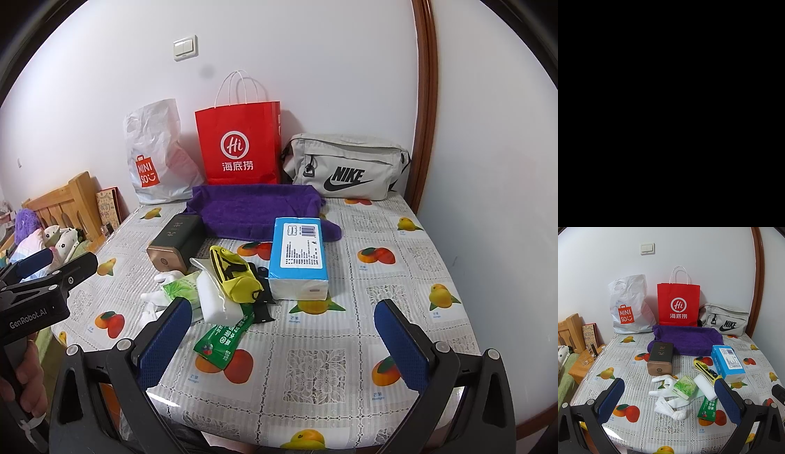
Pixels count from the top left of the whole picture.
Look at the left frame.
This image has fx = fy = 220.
[INFO] farther item, the point at (400, 118) vs the yellow pouch at (234, 276): The point at (400, 118)
[INFO] the blue tissue pack at (300, 258) depth (from camera): 335 mm
[INFO] distance between the green sachet at (223, 341) and the point at (400, 118): 798 mm
